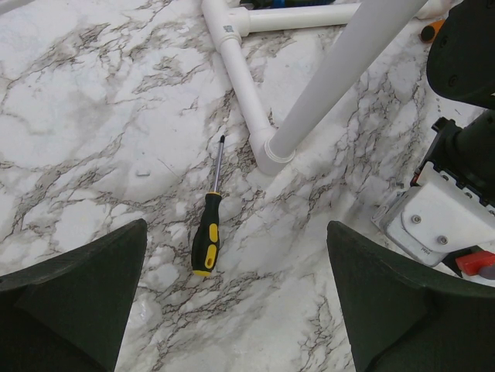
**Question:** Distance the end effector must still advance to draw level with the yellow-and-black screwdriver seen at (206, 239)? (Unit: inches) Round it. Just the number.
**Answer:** 3

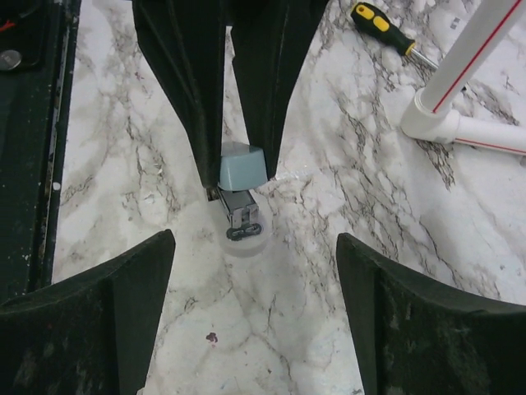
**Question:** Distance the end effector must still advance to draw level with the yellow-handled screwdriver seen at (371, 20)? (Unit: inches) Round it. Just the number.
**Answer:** 12

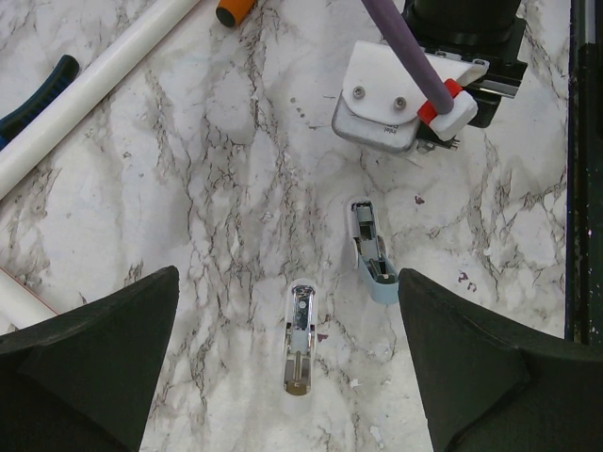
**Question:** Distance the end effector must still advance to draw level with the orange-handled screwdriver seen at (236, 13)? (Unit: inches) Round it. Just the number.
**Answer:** 12

